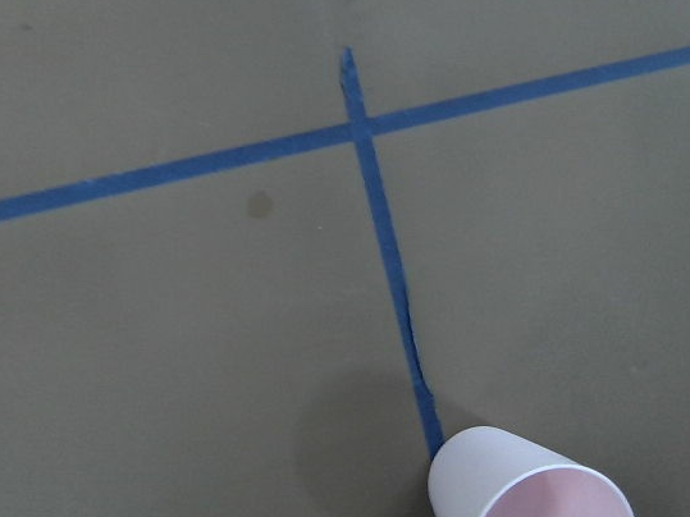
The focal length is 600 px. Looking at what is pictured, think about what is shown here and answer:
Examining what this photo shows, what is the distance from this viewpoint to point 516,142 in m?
0.32

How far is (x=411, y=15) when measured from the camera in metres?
0.30

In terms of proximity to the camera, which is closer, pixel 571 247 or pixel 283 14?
pixel 283 14

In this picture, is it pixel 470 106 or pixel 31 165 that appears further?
pixel 470 106

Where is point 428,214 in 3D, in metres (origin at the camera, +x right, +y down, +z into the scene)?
(0.044, -0.023, 0.310)

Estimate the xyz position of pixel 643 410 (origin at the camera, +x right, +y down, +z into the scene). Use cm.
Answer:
(17.0, 8.7, 33.5)

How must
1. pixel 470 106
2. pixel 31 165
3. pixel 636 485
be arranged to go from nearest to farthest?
pixel 31 165
pixel 470 106
pixel 636 485

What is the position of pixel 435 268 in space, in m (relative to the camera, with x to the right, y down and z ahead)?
(0.048, 0.005, 0.312)

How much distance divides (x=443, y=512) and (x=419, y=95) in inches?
8.05

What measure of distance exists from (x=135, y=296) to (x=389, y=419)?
14.2cm

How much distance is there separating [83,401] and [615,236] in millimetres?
289

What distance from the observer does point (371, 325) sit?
1.009 feet

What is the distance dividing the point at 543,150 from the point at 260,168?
0.497ft

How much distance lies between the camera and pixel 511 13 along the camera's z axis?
0.31 m

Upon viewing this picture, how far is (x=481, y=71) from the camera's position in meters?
0.31

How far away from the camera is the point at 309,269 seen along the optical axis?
0.30 m

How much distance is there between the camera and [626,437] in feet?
1.09

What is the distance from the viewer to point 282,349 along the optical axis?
30.1cm

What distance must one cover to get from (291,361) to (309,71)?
0.15m

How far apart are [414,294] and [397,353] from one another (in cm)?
3.2

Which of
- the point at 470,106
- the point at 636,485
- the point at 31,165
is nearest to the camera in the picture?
the point at 31,165

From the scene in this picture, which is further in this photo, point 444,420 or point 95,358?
point 444,420

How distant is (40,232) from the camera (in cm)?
28.1
